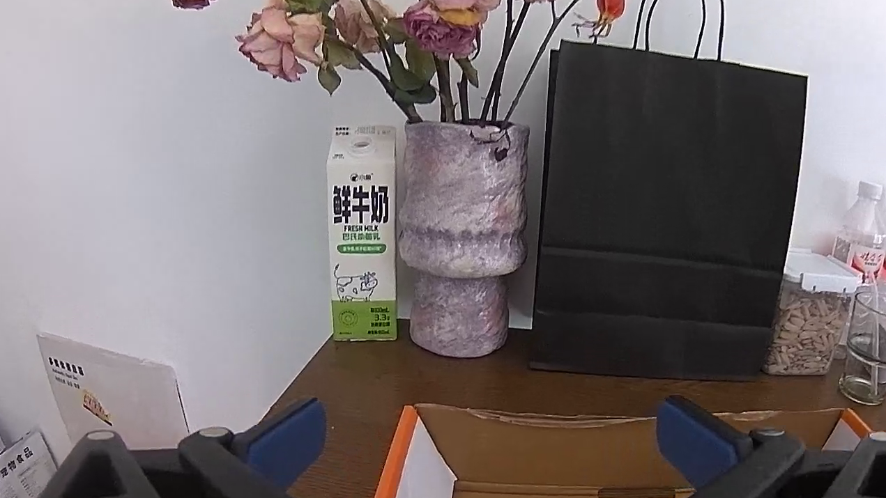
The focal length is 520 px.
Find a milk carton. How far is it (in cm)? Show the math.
Position in the image: (362, 239)
Endpoints: (361, 125), (361, 340)
Size in pixels = 340 - 125 = 215 px
True size ~ 23.3 cm
Distance from the camera = focal length * true size / size in pixels = 520 * 23.3 / 215 = 56.4 cm
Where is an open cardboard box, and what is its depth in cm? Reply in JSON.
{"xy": [567, 423], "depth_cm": 32.6}
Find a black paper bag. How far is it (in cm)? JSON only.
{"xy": [671, 218], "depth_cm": 47.7}
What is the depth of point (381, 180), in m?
0.513
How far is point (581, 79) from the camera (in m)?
0.456
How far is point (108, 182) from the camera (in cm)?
64.5
